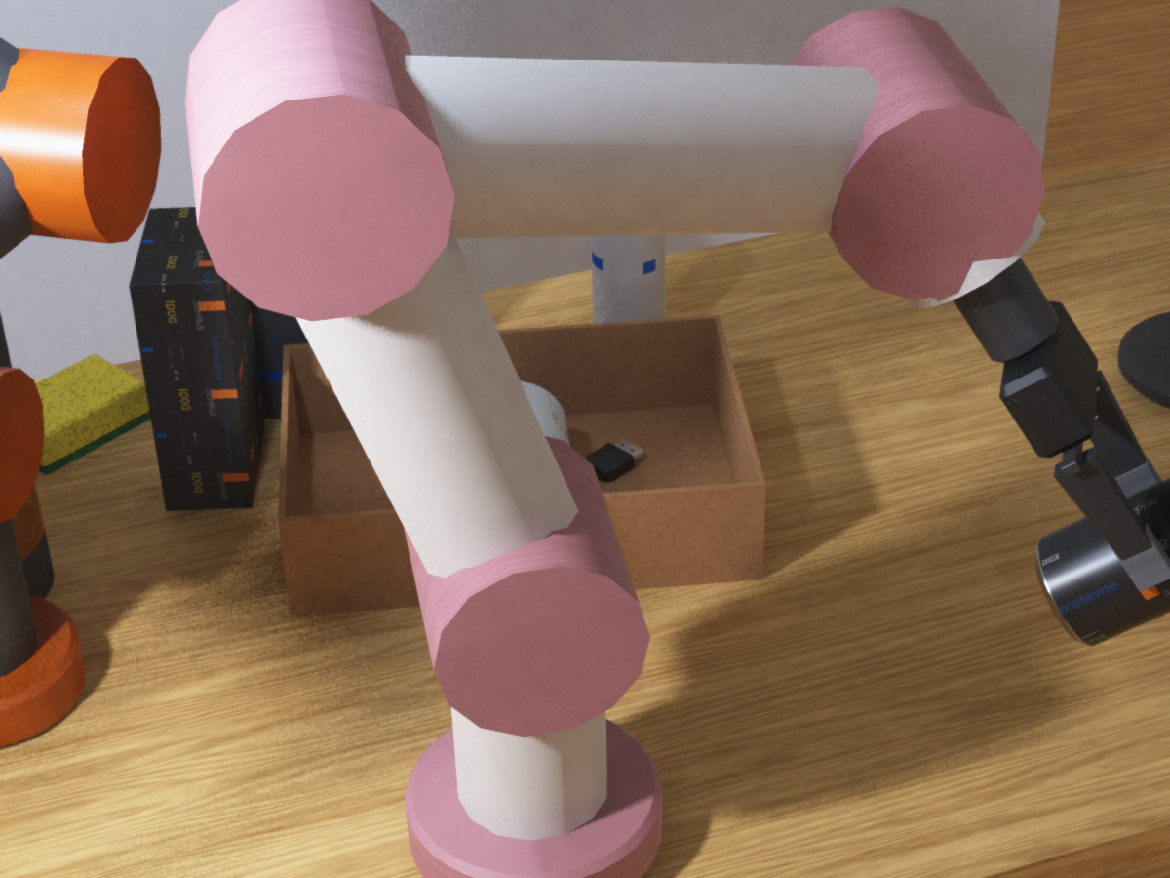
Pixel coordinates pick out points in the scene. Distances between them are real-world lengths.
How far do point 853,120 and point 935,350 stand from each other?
0.580 m

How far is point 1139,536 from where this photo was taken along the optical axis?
1.160 metres

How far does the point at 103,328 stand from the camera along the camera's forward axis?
1.921 m

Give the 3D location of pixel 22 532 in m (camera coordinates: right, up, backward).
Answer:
(-0.348, -0.058, -1.381)

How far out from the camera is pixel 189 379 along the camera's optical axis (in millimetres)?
1433

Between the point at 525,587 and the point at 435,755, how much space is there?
21.3 cm

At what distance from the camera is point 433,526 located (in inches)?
42.01

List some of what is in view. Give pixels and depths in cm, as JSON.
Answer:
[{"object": "sponge", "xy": [88, 409], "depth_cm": 154.0}]

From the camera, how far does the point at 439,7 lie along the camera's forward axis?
186.1 centimetres

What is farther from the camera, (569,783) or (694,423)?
(694,423)

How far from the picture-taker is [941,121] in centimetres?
106.6

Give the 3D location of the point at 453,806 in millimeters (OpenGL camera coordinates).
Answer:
(-71, -199, -1210)

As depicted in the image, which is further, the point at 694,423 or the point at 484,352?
the point at 694,423

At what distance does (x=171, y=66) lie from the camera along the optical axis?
5.941 feet

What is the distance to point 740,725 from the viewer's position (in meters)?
1.309

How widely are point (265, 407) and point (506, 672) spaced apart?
53.3 centimetres

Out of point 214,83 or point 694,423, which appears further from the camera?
point 694,423

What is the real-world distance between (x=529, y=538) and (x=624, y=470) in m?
0.435
